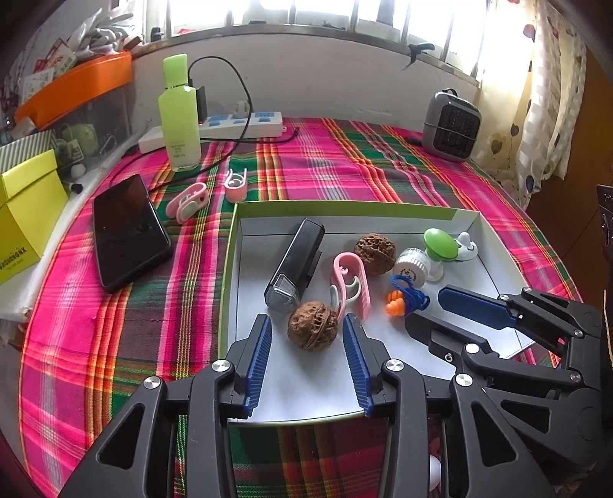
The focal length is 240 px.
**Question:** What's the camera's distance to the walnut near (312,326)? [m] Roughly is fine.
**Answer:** roughly 0.12 m

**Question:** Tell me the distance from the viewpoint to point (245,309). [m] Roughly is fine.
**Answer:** roughly 0.15 m

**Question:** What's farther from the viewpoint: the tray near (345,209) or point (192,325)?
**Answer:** the tray near (345,209)

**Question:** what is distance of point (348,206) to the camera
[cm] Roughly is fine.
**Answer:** roughly 18 cm

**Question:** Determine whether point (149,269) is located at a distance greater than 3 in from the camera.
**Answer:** yes

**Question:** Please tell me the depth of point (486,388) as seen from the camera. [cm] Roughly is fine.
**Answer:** roughly 6 cm

